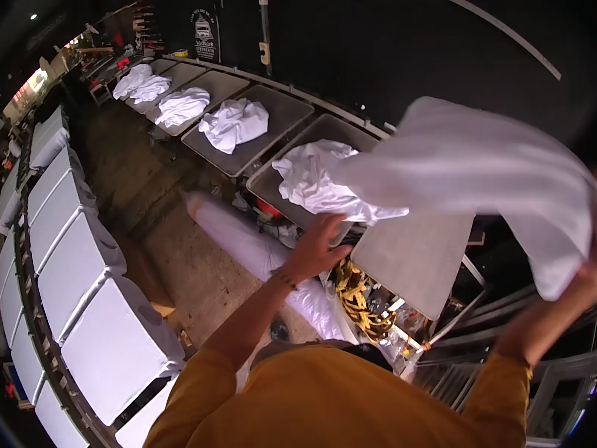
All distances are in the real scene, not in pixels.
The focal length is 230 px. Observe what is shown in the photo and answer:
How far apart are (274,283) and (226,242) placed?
1162 millimetres

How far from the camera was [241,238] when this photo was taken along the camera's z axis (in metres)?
1.425

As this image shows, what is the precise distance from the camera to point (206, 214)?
1439mm

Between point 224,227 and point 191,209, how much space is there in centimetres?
31.1

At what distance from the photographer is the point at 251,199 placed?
4.807 ft

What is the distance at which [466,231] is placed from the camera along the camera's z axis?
777 mm

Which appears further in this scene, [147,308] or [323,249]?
[147,308]

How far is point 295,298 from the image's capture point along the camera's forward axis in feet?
4.272

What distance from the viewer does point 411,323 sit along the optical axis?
136.8cm

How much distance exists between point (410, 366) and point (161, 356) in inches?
60.05

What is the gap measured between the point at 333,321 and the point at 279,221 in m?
0.669

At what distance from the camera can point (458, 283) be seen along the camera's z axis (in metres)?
4.930

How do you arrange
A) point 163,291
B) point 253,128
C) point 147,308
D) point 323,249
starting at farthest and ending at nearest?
point 163,291
point 253,128
point 147,308
point 323,249

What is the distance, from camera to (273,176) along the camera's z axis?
0.844 meters

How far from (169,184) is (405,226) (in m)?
1.852

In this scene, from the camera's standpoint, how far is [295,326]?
1.374m

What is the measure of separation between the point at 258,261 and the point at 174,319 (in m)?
0.747

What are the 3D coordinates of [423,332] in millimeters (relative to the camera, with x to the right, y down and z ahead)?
(889, 769, 1316)

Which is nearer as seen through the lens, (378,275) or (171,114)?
(378,275)

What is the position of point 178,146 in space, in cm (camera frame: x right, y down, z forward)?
(-115.1, -74.4, 190.2)

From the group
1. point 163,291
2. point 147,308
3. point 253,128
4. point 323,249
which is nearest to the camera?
point 323,249

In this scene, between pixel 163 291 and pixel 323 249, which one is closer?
pixel 323 249

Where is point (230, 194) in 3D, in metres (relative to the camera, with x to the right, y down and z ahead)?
(-0.541, -0.235, 1.768)
